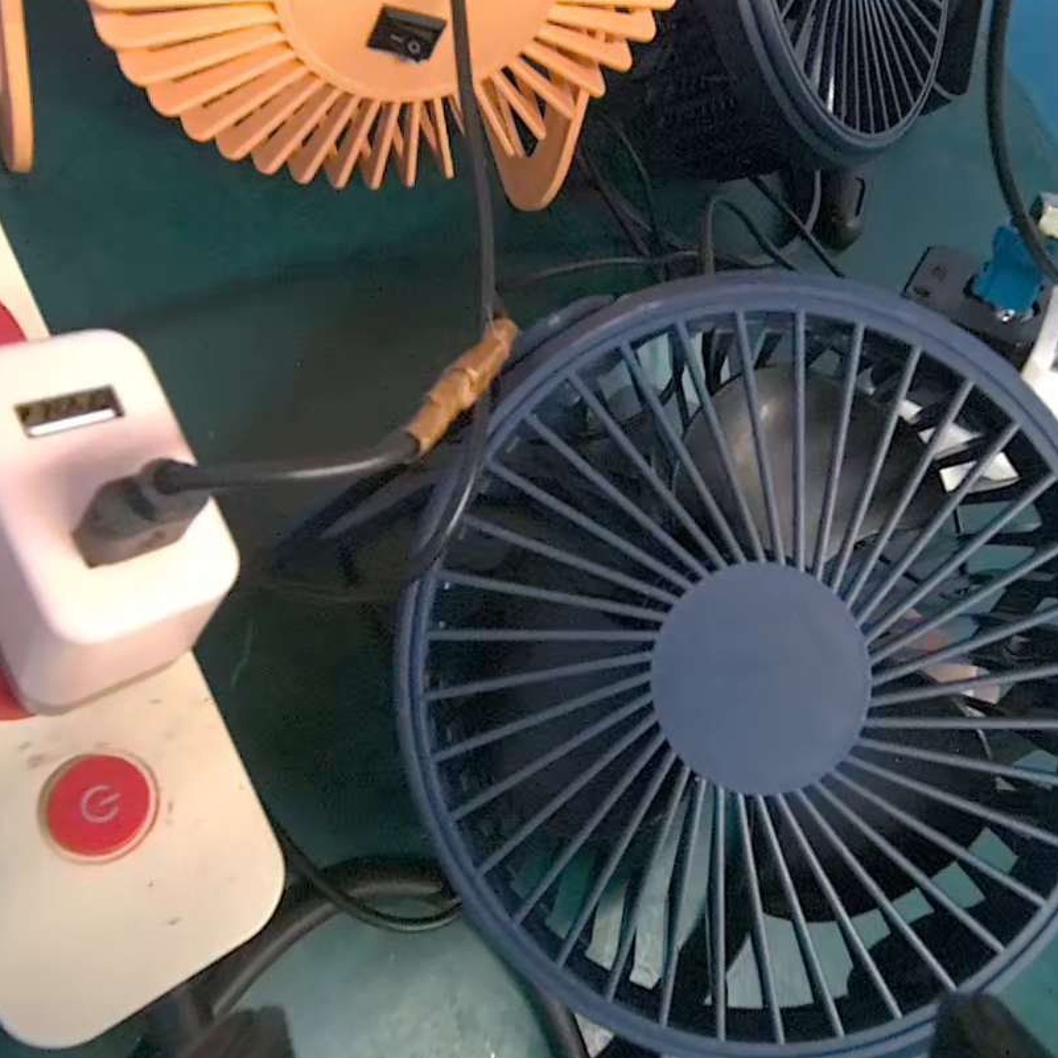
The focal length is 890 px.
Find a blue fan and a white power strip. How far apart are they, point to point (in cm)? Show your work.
Blue fan: pixel (768, 683), depth: about 14.5 cm
White power strip: pixel (90, 820), depth: about 13.9 cm
Difference across the image: about 10.9 cm
Depth difference = 14.5 - 13.9 = 0.6 cm
Total distance = sqrt(difference across the image^2 + depth difference^2) = sqrt(10.9^2 + 0.6^2) = 10.9 cm
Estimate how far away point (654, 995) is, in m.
0.148
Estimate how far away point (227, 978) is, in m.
0.162
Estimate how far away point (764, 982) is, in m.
0.146
